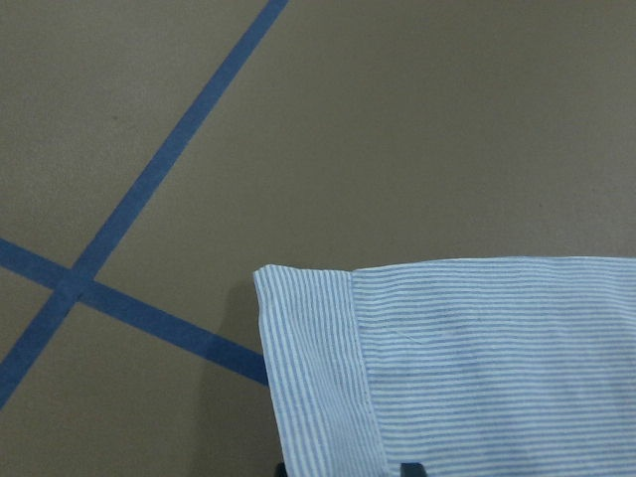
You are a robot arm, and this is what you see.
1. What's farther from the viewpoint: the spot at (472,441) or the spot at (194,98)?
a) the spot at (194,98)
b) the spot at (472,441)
a
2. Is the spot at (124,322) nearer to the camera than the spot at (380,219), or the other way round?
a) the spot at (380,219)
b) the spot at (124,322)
b
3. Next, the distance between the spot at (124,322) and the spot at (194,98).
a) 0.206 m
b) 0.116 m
b
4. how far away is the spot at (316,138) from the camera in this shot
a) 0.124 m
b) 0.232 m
b
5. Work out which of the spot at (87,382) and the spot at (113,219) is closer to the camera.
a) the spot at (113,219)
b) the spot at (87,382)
b
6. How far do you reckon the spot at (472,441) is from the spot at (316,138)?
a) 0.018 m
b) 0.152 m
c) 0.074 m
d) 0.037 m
b
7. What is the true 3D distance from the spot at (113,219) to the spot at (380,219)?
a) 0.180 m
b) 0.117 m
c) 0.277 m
b
